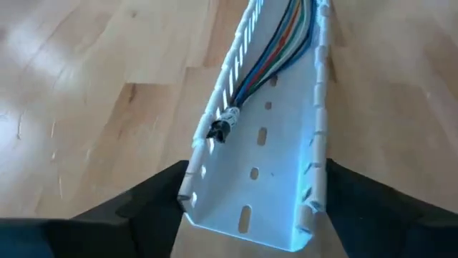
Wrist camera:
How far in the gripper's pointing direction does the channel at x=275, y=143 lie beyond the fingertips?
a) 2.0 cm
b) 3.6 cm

b)

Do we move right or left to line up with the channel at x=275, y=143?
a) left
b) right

b)

